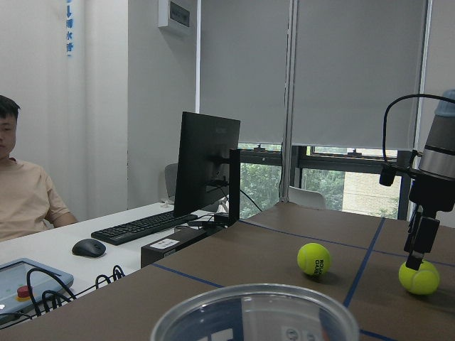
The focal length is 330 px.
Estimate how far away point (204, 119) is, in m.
1.06
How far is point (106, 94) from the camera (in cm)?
227.1
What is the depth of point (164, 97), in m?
2.53
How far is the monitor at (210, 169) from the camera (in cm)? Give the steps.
Physical size: about 31.3 cm
Edges: (207, 205), (215, 116)
Size in the image = sqrt((215 - 207)^2 + (205 - 116)^2) = 89 px
Distance from the camera = focal length * physical size / size in the image = 330 * 31.3 / 89 = 116.1 cm
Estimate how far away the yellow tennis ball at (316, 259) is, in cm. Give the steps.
Physical size: about 6.8 cm
Edges: (297, 259), (330, 259)
Size in the image = 330 - 297 = 33 px
Distance from the camera = focal length * physical size / size in the image = 330 * 6.8 / 33 = 68.0 cm
